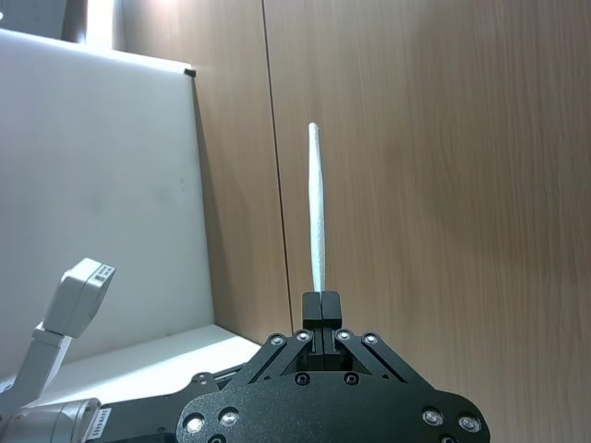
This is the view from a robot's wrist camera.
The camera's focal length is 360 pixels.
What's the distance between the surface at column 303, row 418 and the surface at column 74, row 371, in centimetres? approx. 79.0 cm
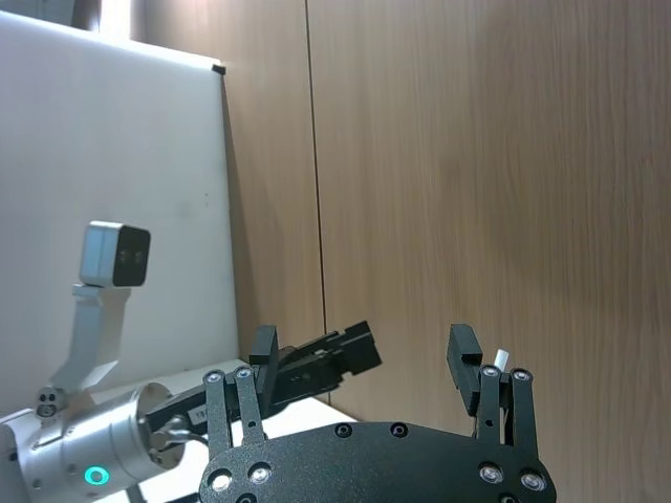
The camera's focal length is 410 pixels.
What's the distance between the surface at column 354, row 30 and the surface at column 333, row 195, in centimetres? approx. 22.6 cm
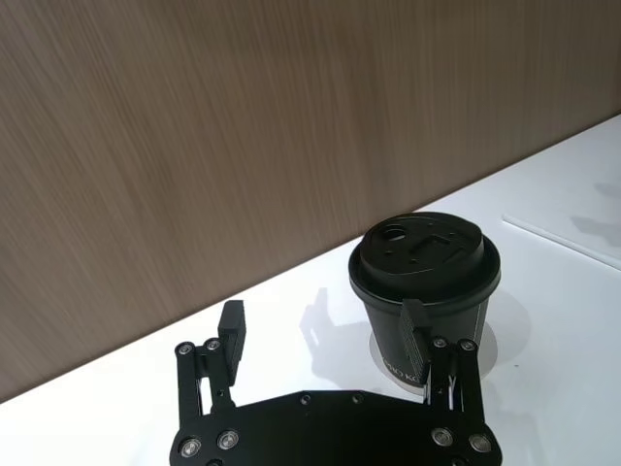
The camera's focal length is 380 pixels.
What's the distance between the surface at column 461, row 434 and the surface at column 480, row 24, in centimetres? approx. 44.2 cm
